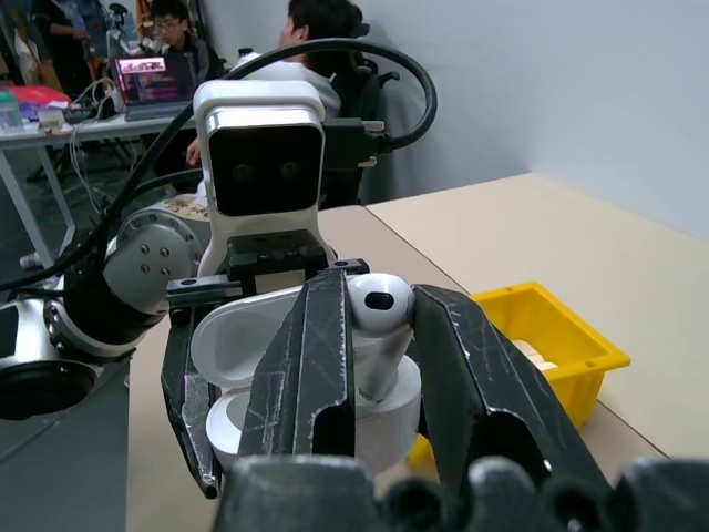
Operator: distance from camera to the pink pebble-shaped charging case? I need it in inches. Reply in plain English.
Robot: I'd need a view that shows the pink pebble-shaped charging case, and this one doesn't.
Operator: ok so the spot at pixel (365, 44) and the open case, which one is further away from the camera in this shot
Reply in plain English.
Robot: Checking the spot at pixel (365, 44) against the open case, the farther from the camera turns out to be the spot at pixel (365, 44).
